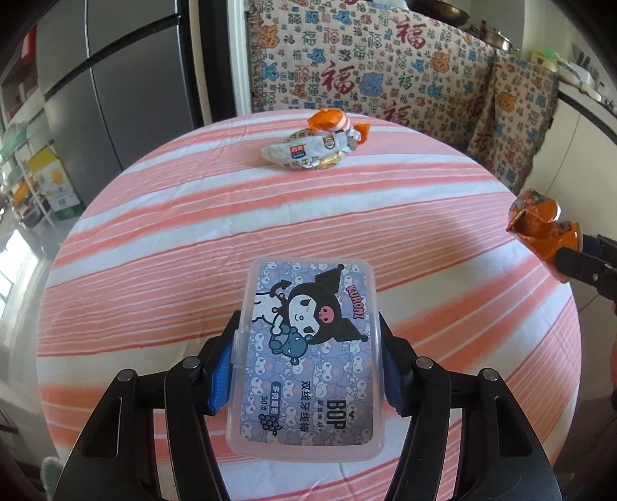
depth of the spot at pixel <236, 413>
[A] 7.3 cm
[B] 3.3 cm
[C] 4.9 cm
[A] 7.3 cm
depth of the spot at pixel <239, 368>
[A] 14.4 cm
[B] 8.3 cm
[B] 8.3 cm
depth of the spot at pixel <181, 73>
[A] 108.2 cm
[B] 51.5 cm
[B] 51.5 cm
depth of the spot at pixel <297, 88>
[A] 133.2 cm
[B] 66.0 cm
[B] 66.0 cm
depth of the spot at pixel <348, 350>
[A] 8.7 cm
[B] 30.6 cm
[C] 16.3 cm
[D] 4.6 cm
[A] 8.7 cm
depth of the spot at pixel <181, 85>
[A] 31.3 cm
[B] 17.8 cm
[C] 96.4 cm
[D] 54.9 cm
[D] 54.9 cm
